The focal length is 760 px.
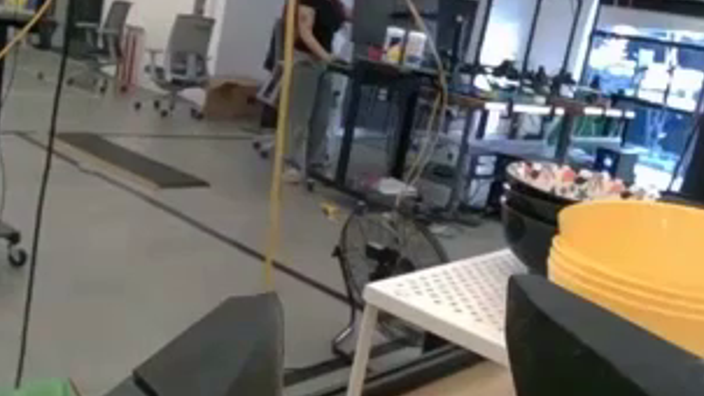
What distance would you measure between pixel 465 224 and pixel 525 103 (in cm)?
100.3

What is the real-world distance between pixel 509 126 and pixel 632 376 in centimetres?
470.8

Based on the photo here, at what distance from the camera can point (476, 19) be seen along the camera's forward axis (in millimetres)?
4759

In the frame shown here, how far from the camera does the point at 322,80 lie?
15.019ft

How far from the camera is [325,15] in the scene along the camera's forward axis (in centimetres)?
452.9

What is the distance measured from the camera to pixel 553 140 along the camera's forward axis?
15.342ft

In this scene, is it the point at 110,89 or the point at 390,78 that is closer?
the point at 390,78

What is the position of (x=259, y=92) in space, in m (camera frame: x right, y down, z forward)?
(-0.677, -0.777, 5.476)

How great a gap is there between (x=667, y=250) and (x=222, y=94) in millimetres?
5271

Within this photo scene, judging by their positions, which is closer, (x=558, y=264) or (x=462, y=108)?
(x=558, y=264)

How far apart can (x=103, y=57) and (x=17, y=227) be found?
2.608 metres

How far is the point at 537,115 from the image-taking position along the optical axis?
4.667m

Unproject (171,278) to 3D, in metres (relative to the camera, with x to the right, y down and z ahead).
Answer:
(-0.734, 0.323, 3.043)

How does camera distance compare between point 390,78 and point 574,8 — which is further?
point 574,8

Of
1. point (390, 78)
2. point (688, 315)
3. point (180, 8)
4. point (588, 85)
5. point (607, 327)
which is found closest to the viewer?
point (607, 327)

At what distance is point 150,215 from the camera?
12.507 feet

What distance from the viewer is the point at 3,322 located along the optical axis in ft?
8.033

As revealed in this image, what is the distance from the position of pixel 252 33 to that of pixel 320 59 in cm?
123.5

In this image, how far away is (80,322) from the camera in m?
2.533

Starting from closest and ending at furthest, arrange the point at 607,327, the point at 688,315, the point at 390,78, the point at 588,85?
1. the point at 607,327
2. the point at 688,315
3. the point at 390,78
4. the point at 588,85

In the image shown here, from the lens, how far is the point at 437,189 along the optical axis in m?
4.276

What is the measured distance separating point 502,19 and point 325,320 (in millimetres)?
2835

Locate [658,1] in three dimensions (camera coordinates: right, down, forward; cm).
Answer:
(190.5, -123.2, 473.9)
